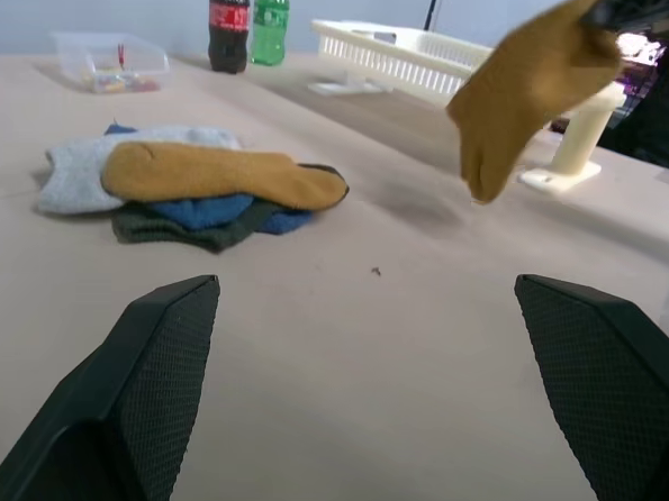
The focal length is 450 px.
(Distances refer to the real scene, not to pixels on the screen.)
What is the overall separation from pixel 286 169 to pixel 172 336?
28.0cm

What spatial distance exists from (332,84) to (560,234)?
1.502ft

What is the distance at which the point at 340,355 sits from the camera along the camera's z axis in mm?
213

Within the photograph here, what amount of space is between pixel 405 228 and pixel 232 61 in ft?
1.562

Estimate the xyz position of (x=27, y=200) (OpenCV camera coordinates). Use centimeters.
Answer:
(-20.3, -3.3, 28.5)

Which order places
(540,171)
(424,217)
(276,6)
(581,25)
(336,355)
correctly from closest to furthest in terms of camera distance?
(336,355)
(581,25)
(424,217)
(540,171)
(276,6)

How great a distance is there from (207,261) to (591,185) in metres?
0.467

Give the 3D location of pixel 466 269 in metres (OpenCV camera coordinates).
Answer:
(0.091, 0.013, 0.305)

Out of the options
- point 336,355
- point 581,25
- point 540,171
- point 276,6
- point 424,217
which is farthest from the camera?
point 276,6

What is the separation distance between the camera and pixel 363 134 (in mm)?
540

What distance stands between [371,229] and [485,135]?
0.110m

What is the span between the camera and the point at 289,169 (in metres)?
0.346

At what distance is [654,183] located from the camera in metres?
0.570

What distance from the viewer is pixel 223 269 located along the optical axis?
25.9cm

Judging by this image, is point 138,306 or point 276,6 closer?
point 138,306

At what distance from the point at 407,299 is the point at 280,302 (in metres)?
0.077

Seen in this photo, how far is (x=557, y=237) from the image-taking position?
0.377m

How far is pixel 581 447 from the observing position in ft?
0.251

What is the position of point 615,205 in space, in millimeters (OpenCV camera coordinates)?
(305, -49, 477)

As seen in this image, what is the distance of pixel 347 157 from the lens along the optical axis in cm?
46.1

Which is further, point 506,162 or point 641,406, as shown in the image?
point 506,162

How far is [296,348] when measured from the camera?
212 millimetres

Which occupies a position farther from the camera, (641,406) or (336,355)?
(336,355)
